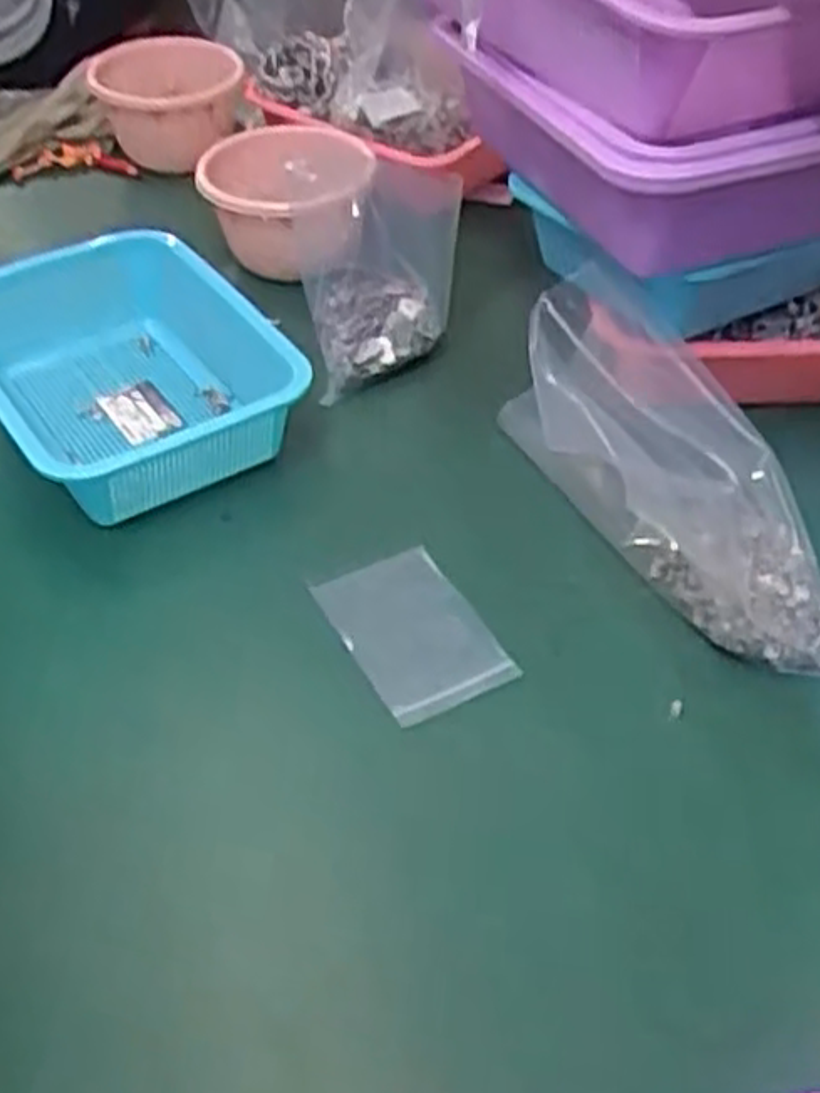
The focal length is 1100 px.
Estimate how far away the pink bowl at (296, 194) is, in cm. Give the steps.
Endpoints: (194, 175), (373, 175)
True size ≈ 15.4 cm
Apparent size = 373 − 194 = 179 px
Distance from the camera = focal length × true size / apparent size = 1100 × 15.4 / 179 = 94.6 cm
